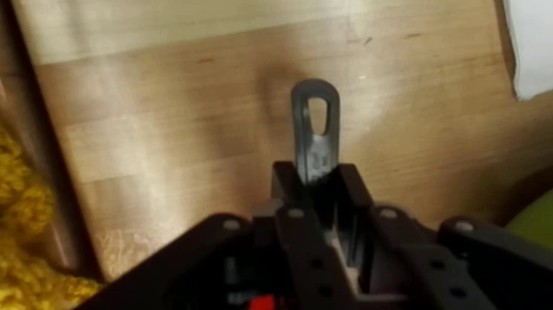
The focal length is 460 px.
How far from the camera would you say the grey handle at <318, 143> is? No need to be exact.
16 cm
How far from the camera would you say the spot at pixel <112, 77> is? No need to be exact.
17 cm
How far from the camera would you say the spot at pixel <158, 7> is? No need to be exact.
16 cm
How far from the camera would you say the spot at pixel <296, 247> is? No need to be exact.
11 cm
